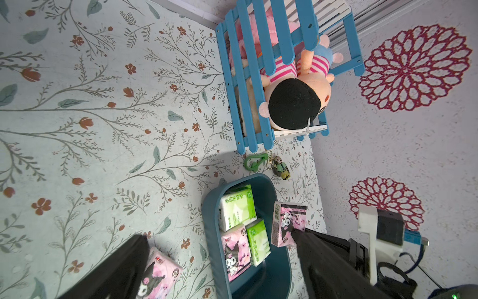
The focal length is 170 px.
What direction, left or right, puts the gripper in line with the dark teal storage box near <264, 281>?
Options: right | left
=> right
Gripper pointing at the green-and-white tissue pack near <236, 203> with under 2in of offset from its axis?
Options: No | Yes
=> No
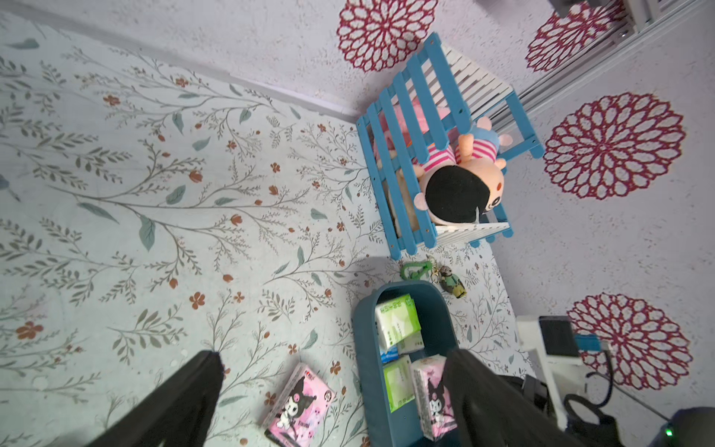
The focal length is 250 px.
What direction, left or right, puts the gripper in line with the pink pack near <291, 422>?
Options: right | left
=> left
